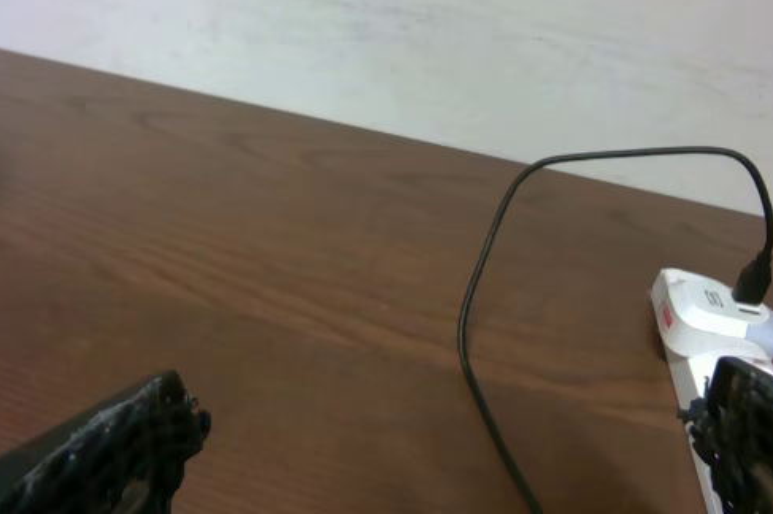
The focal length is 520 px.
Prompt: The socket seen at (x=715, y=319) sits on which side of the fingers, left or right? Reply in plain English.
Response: Right, as far as I can tell.

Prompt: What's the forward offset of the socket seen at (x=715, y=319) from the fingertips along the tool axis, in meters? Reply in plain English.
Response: About 0.196 metres.

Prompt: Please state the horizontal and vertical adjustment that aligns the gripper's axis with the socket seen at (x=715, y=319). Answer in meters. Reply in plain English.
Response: The gripper should go 0.172 metres to the right and 0.114 metres down.

